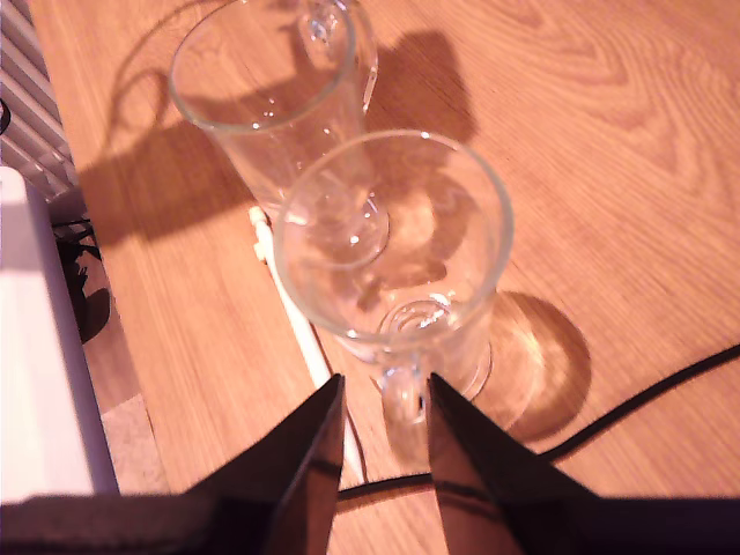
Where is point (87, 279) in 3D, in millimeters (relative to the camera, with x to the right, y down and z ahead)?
(-682, 4, 1246)

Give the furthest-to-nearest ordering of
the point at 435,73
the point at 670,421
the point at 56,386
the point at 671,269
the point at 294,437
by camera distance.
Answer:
the point at 435,73
the point at 56,386
the point at 671,269
the point at 670,421
the point at 294,437

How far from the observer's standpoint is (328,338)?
0.247 meters

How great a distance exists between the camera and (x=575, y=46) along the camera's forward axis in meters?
0.297

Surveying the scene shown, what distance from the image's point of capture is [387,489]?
0.703 ft

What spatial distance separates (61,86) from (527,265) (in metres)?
0.331

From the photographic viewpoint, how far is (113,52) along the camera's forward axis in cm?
36.4

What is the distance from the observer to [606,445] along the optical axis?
208 millimetres

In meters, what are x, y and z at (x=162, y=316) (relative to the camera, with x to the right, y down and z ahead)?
(-0.109, 0.020, 0.267)

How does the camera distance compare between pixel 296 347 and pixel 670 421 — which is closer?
pixel 670 421

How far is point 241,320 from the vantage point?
0.847 ft

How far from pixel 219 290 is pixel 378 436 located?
111 mm

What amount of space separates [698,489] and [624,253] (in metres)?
0.100

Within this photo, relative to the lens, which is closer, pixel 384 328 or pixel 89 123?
pixel 384 328

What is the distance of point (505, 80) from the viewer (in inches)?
11.62

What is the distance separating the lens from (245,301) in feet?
0.862

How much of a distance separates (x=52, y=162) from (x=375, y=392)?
1.124m

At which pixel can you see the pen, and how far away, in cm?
[303,341], 24.4 cm
